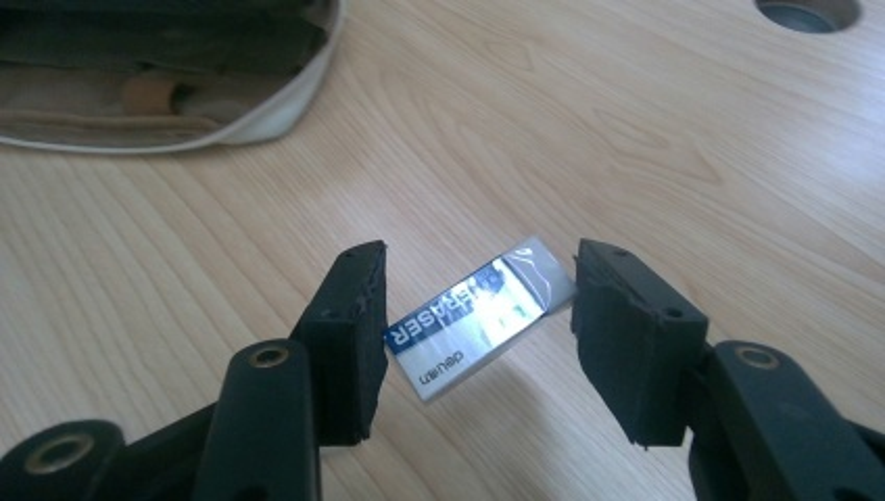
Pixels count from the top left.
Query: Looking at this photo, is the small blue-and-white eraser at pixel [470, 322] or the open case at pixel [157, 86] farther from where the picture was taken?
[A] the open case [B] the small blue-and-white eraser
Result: [A] the open case
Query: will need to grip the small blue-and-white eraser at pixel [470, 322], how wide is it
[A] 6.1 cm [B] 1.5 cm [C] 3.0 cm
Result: [B] 1.5 cm
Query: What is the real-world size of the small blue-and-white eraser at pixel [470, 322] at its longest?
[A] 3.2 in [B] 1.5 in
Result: [B] 1.5 in
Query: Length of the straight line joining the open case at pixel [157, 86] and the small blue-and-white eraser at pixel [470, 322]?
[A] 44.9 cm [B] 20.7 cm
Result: [B] 20.7 cm
